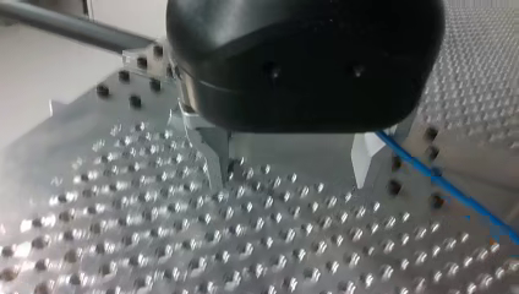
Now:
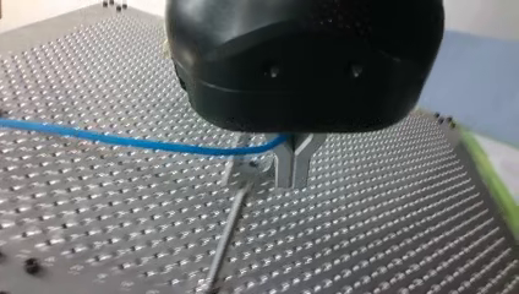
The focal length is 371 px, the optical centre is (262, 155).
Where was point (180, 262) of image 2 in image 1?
out of view
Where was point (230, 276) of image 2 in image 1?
out of view
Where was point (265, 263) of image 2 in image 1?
out of view
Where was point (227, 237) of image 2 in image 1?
out of view
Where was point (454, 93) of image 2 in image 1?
out of view
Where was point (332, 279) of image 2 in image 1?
out of view
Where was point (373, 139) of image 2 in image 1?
out of view
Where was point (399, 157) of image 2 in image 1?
out of view
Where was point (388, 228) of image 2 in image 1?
out of view
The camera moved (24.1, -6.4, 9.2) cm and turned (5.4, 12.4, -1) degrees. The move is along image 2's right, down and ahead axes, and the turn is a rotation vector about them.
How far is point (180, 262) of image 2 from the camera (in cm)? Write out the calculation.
Same point in image 1: out of view, so can't triangulate
Depth ≈ 31.7 cm
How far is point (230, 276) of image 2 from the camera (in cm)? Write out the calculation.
Same point in image 1: out of view, so can't triangulate
Depth ≈ 31.9 cm
